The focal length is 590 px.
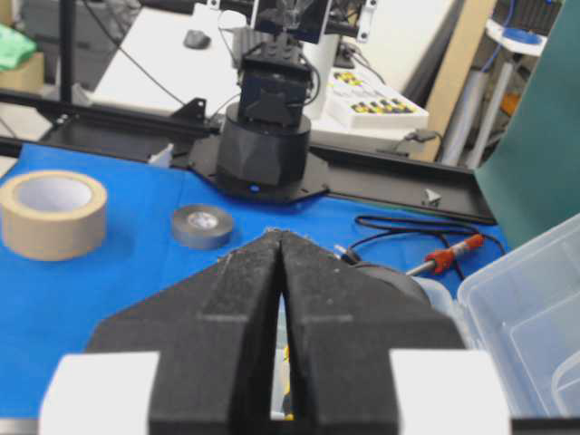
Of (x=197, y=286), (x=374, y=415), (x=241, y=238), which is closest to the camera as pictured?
(x=374, y=415)

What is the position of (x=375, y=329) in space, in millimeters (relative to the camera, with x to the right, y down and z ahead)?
(13, 15, 86)

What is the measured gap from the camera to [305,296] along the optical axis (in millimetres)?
101

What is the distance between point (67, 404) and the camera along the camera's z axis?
77 mm

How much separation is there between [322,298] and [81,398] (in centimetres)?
4.1

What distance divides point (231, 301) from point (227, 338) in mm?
15

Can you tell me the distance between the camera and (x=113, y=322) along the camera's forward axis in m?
0.090

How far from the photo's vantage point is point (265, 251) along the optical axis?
13.2cm

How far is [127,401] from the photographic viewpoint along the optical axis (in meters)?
0.077

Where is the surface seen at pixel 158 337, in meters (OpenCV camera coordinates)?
(-0.018, 0.016, 0.084)

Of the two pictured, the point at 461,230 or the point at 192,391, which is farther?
the point at 461,230

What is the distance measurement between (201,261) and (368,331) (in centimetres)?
54.5

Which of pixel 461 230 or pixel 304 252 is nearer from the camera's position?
pixel 304 252

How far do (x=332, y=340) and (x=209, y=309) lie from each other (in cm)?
2.2

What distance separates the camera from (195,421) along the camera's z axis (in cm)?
7.4

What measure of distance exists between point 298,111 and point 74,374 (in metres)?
0.650

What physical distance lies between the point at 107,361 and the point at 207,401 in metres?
0.015

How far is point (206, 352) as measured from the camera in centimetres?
8.0

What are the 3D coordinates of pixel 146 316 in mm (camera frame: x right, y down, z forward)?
(-22, 14, 92)

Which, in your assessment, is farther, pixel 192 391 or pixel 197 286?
pixel 197 286

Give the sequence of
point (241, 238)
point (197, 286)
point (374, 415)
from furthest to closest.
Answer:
point (241, 238), point (197, 286), point (374, 415)

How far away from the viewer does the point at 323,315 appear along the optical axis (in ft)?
0.301

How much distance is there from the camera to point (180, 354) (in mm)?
80
